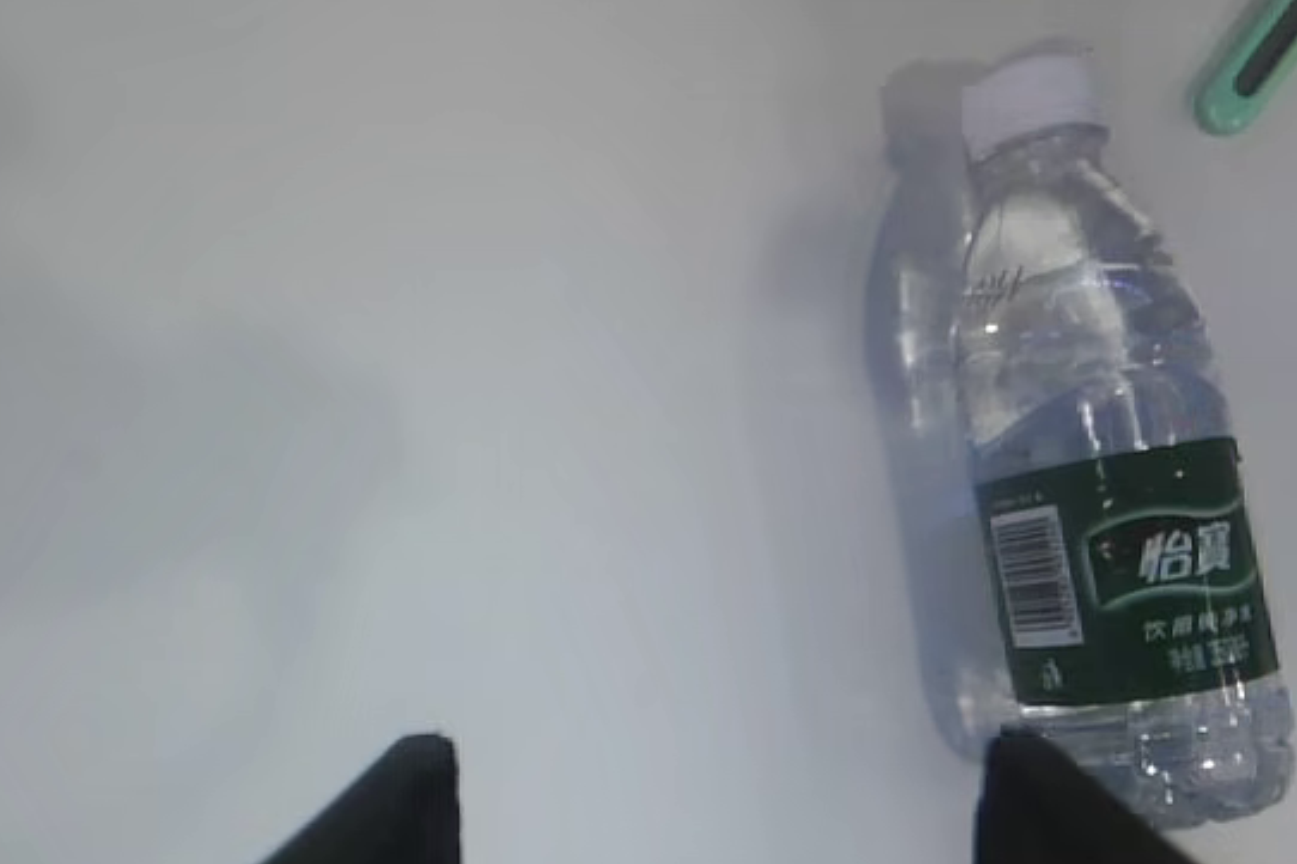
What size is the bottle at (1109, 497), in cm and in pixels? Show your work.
Real size ~ 17.8 cm
Endpoints: (1019, 62), (1179, 828)
Apparent size = sqrt((1179 - 1019)**2 + (828 - 62)**2) = 783 px
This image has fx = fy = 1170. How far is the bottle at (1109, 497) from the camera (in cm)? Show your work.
Distance from the camera = focal length * real size / apparent size = 1170 * 17.8 / 783 = 26.6 cm
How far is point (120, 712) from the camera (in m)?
0.312
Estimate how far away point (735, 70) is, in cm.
32.0
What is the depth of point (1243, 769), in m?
0.252
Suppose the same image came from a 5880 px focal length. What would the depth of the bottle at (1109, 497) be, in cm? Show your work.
Distance from the camera = focal length * real size / apparent size = 5880 * 17.8 / 783 = 133.7 cm
